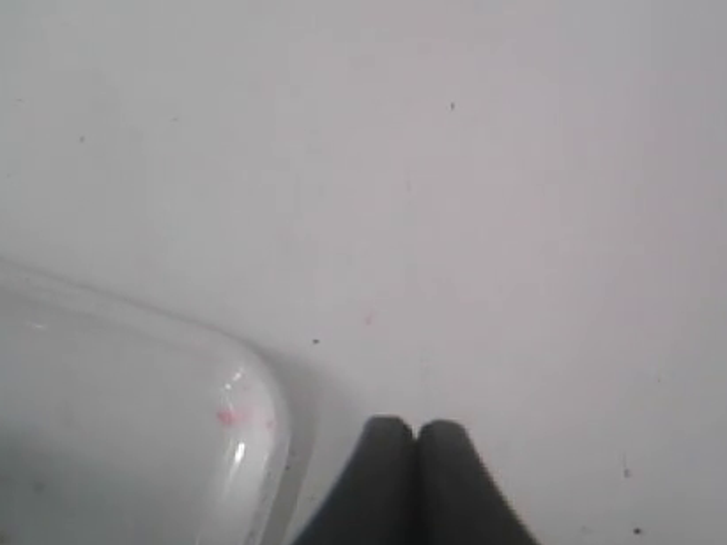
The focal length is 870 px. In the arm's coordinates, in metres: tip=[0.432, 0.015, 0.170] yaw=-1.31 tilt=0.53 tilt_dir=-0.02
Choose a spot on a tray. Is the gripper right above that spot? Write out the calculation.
Tray: at (234, 402)
Where the gripper would land: (319, 432)
Error right in the picture ≈ -0.027 m
Error up in the picture ≈ 0.009 m
Picture right, in the arm's axes = (cos(yaw), sin(yaw)) = (cos(-1.31), sin(-1.31)) = (0.258, -0.966)
Picture up, in the arm's axes = (-sin(yaw), cos(yaw)) = (0.966, 0.258)
Move = error right * picture right + error up * picture up = -0.027 * (0.258, -0.966) + 0.009 * (0.966, 0.258) = (0.002, 0.028) m
Target = tip + move = (0.432, 0.015) + (0.002, 0.028) = (0.434, 0.043) m
Length of the move = sqrt(0.002^2 + 0.028^2) = 0.028 m
Lined up (within 0.02 m)? 0.028 >= 0.02, so no
